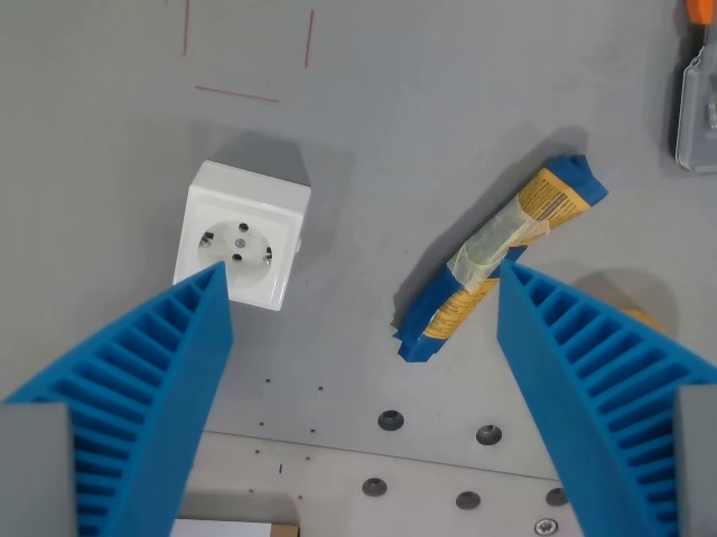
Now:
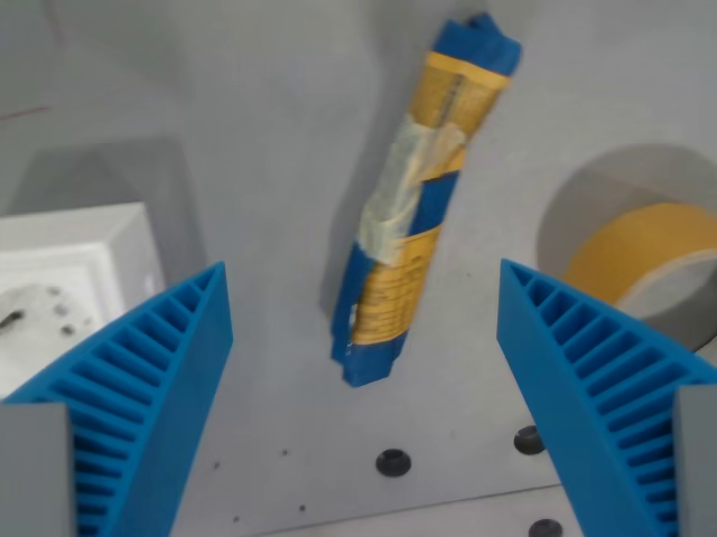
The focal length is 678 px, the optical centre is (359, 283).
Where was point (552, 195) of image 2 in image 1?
[574, 280]
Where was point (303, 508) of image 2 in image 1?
[313, 431]
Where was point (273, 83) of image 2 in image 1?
[435, 146]
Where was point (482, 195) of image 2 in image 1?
[531, 264]
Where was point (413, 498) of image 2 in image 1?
[393, 450]
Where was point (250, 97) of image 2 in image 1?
[416, 149]
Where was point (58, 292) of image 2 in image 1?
[247, 231]
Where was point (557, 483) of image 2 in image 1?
[493, 470]
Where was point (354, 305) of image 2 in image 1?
[437, 310]
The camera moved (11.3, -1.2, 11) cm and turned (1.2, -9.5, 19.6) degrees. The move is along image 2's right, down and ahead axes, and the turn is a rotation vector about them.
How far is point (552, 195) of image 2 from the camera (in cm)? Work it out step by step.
Same point in image 1: (574, 280)
Lens distortion: small
Corrected for the turn = (574, 280) rotated by (-1.2, 9.5, -19.6) degrees = (691, 197)
Shift in x = 691 − 552 = 139 px
Pixels from centre = 691 − 359 = 332 px
Depth = (focal length × move right − pixels from centre × move ahead) ÷ shift = (678 × 11.3 − 332 × 11) ÷ 139 = (7661.4 − 3652) ÷ 139 = 4009.4 ÷ 139 = 28.8 cm
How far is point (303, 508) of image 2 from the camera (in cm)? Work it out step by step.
Same point in image 1: (313, 431)
Lens distortion: small
Corrected for the turn = (313, 431) rotated by (-1.2, 9.5, -19.6) degrees = (479, 435)
Shift in x = 479 − 303 = 176 px
Pixels from centre = 479 − 359 = 120 px
Depth = (focal length × move right − pixels from centre × move ahead) ÷ shift = (678 × 11.3 − 120 × 11) ÷ 176 = (7661.4 − 1320) ÷ 176 = 6341.4 ÷ 176 = 36.0 cm
